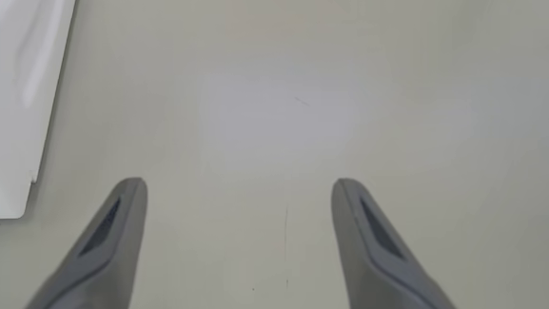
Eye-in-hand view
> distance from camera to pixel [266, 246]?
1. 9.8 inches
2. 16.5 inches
2
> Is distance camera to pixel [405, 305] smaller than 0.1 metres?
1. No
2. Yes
2
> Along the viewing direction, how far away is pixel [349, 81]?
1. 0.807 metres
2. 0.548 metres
2
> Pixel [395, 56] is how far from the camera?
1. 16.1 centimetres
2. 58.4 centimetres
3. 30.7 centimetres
2
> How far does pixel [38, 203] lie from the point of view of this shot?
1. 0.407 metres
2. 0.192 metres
1
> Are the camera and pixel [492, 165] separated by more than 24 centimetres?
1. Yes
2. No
1
